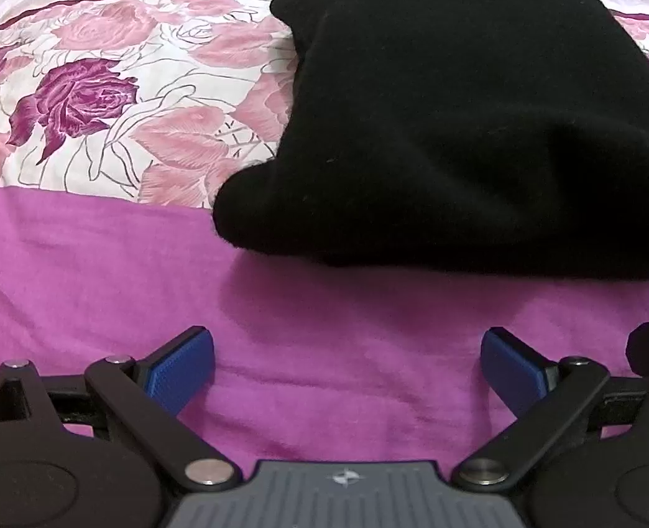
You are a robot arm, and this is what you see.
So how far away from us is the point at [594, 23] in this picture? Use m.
0.185 m
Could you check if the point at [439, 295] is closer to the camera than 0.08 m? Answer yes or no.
No
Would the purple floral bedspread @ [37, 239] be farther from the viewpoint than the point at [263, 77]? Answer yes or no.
No
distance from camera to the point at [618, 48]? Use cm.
17.5 cm
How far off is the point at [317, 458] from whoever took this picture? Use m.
0.137 m
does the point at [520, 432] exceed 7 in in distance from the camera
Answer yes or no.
No
